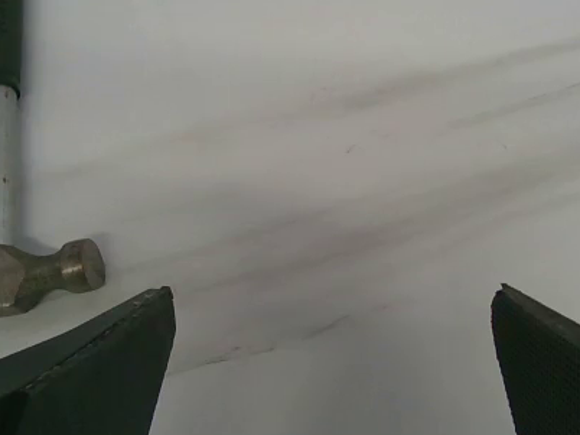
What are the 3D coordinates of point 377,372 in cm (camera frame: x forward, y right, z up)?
(19.7, 3.1, -5.5)

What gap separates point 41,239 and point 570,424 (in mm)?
213

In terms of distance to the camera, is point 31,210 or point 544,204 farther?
point 31,210

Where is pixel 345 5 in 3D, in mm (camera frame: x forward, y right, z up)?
(289, 29, 108)

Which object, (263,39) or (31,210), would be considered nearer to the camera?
(31,210)

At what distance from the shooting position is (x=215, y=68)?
0.278 m

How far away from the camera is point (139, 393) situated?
0.128 meters

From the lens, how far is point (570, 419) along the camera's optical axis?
97 mm

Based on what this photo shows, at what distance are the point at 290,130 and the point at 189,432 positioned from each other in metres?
0.132

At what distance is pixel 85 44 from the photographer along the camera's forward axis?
29.6 cm

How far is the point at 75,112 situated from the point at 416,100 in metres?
0.160

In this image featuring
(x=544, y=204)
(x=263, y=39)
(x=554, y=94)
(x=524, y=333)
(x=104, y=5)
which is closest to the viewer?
(x=524, y=333)

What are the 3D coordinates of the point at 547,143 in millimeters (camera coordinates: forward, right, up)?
(235, 111, 32)

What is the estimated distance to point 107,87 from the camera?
0.280 m

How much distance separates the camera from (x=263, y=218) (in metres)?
0.234

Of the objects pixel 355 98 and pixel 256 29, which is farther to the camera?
pixel 256 29

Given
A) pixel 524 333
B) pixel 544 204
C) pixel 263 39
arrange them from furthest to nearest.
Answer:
1. pixel 263 39
2. pixel 544 204
3. pixel 524 333

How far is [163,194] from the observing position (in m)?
0.246

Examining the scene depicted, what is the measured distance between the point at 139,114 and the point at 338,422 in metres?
0.166

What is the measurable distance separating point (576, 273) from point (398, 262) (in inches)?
2.64

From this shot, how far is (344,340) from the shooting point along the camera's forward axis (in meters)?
0.204

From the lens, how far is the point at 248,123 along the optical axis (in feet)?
0.850

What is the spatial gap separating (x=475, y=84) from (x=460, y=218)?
0.072 metres
